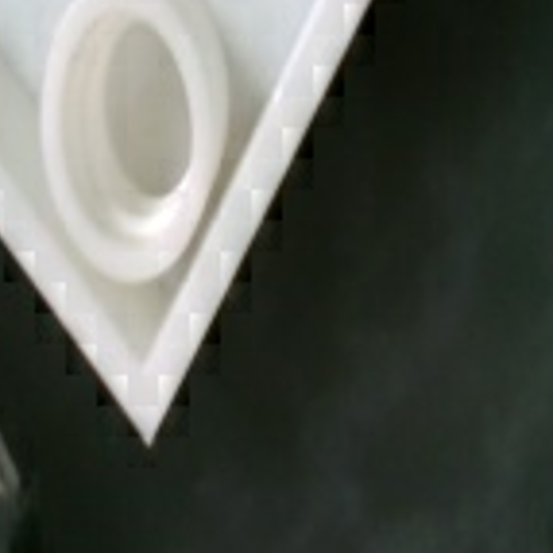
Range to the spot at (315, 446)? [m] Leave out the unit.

0.151

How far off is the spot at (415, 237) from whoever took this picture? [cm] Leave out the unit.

14.1

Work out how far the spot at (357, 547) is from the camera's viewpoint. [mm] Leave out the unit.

155

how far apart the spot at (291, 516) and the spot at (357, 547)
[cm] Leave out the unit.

1.7

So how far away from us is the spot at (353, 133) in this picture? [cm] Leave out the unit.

13.7

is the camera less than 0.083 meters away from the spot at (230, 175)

No

